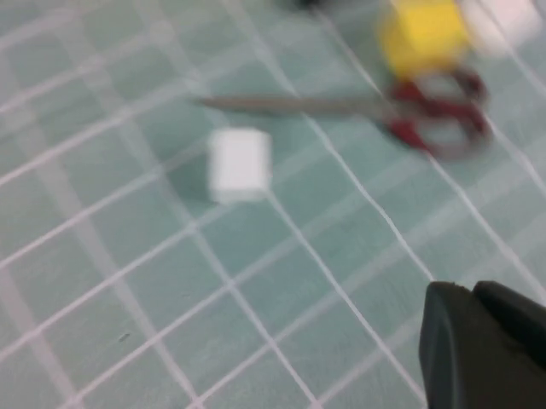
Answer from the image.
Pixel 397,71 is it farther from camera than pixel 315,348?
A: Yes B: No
A
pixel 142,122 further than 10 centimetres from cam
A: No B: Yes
B
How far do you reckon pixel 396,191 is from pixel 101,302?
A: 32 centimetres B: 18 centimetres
B
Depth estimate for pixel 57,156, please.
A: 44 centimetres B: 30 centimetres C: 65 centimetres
B
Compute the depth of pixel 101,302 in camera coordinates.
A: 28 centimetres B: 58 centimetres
A
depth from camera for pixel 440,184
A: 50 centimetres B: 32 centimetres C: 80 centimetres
B
